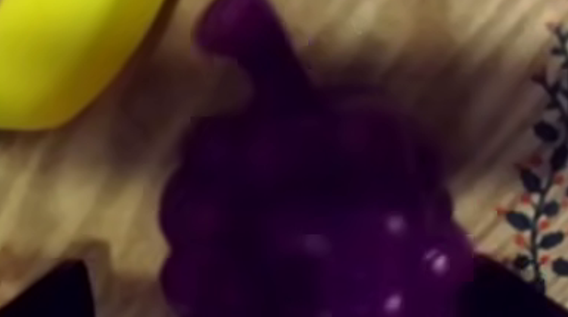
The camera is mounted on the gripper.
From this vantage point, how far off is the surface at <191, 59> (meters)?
Around 0.150 meters.

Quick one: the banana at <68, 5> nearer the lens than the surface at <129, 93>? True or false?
True

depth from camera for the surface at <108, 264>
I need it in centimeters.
Depth: 16.6 centimeters.

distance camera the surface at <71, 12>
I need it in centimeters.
Approximately 11.4 centimeters.

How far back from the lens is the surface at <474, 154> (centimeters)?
The depth is 14.9 centimeters.

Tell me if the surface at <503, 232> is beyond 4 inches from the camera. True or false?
True

